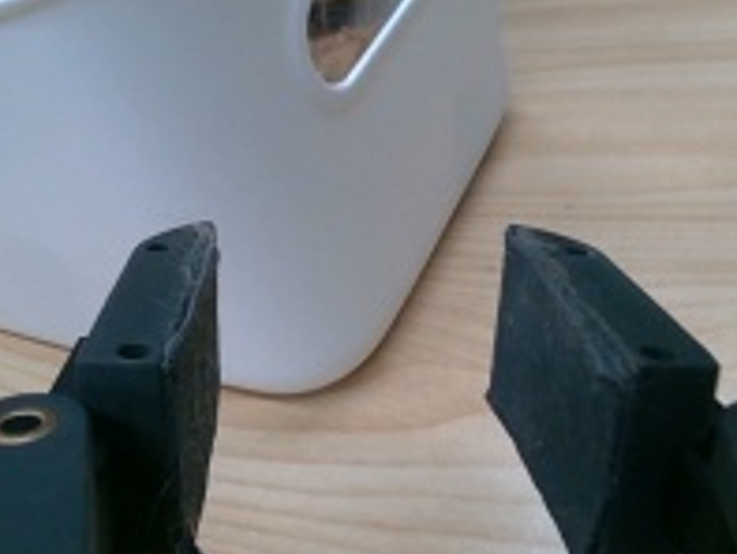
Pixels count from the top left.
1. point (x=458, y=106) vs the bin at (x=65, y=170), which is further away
point (x=458, y=106)
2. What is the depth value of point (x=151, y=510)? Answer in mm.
78
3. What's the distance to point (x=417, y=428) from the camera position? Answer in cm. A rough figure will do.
24
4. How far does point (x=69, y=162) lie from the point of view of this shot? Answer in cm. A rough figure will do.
19
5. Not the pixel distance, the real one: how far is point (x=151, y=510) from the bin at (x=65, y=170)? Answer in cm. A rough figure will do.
13
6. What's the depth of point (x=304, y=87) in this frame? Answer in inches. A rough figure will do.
7
